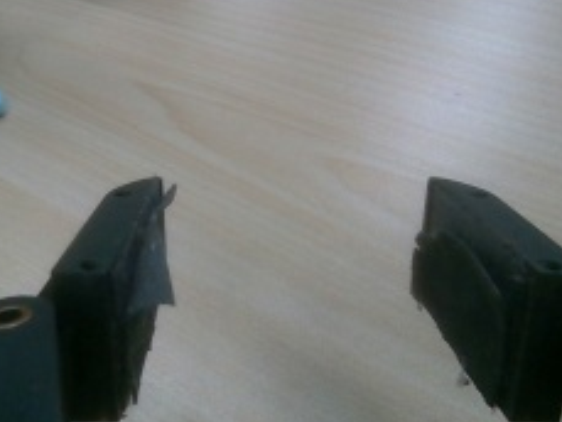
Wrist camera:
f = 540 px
Compute the depth of the surface at x=398, y=18 in camera coordinates. I need it in centimetres. Round it. Digits only. 27
Camera distance of the surface at x=509, y=143, in centimetres? Round it. Digits only. 20
At what distance from the camera does the surface at x=435, y=50 appear, in centimetres? Round it. Digits only. 24
Work out how far the surface at x=472, y=199 is from the camera's viewpoint. I need it in centimetres. Round it. Digits only. 9
Quick one: depth of the surface at x=560, y=121, in centimetres? Round it. Digits only. 21
Depth of the surface at x=150, y=94 from the viewer, in centimetres? Round it. Digits only. 21
Where along the depth axis is the surface at x=229, y=82, counting from the camera, in centimetres? Round it. Digits only. 22
What's the straight distance from the surface at x=472, y=199 over to the surface at x=229, y=82, in centimetres? Round it. Digits only. 15
